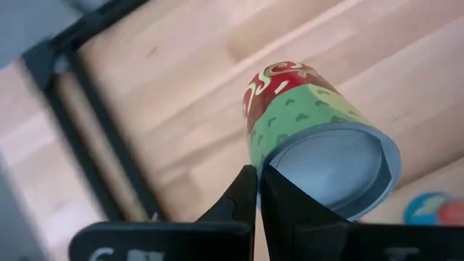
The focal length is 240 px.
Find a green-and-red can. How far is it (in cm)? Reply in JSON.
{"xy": [324, 142], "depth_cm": 12.4}
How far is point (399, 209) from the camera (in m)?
0.28
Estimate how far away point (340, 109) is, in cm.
10.6
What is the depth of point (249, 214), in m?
0.06
